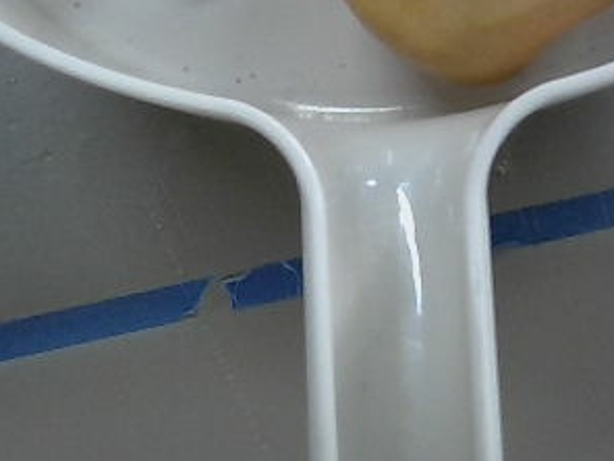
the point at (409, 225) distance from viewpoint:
15 cm
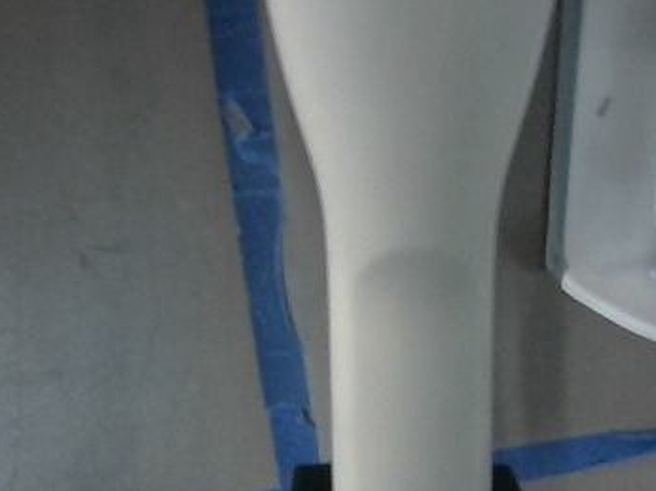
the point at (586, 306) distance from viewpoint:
20 cm
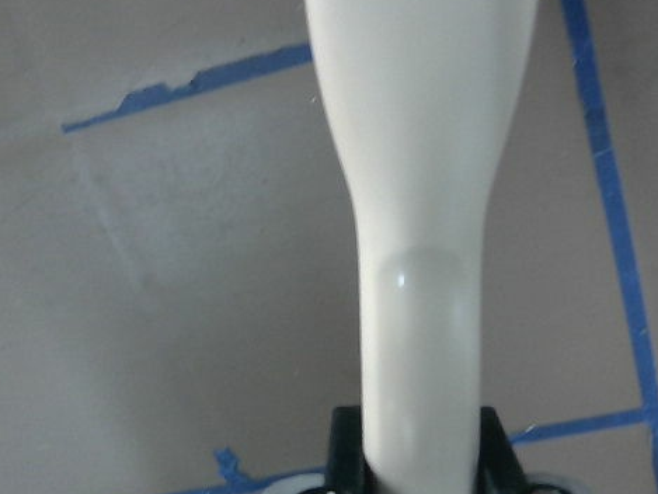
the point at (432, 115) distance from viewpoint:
11 cm
